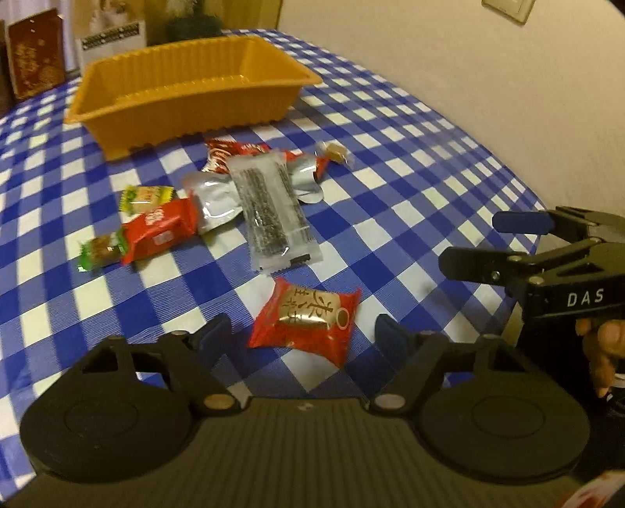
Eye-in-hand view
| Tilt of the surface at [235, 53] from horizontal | 76° |
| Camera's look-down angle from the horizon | 52° |
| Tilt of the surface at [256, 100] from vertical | 18° |
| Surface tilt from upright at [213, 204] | 68° |
